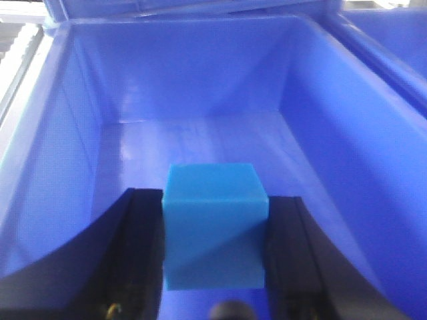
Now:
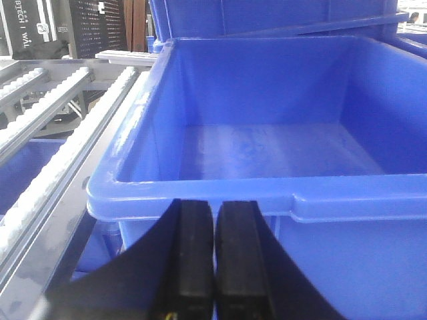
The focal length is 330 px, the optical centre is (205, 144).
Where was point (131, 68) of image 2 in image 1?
[32, 24]
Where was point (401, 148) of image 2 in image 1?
[340, 169]
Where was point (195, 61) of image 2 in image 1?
[102, 49]
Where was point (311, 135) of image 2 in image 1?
[247, 132]
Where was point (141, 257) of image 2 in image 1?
on the gripper
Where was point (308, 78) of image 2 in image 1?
[243, 65]
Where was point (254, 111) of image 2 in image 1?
[183, 104]
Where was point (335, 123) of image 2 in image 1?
[274, 112]
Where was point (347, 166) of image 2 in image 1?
[284, 178]
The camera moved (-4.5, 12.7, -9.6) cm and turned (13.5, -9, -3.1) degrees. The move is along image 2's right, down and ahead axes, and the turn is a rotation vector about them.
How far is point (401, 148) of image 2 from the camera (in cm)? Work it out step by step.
Match in image 1: (340, 169)
Lens distortion: small
With the camera's turn undone = (340, 169) rotated by (-13.5, 9, 3.1) degrees = (411, 266)
Shift in y = 266 - 148 = 118 px
Pixels from centre = 266 - 144 = 122 px
Depth = (focal length * move down - pixels from centre * move ahead) / shift = (330 * 12.7 - 122 * (-9.6)) / 118 = (4191 - (-1171.2)) / 118 = 5362.2 / 118 = 45.4 cm
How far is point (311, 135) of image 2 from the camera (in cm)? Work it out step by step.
Match in image 1: (247, 132)
Lens distortion: small
With the camera's turn undone = (247, 132) rotated by (-13.5, 9, 3.1) degrees = (301, 216)
Shift in y = 216 - 135 = 81 px
Pixels from centre = 216 - 144 = 72 px
Depth = (focal length * move down - pixels from centre * move ahead) / shift = (330 * 12.7 - 72 * (-9.6)) / 81 = (4191 - (-691.2)) / 81 = 4882.2 / 81 = 60.3 cm
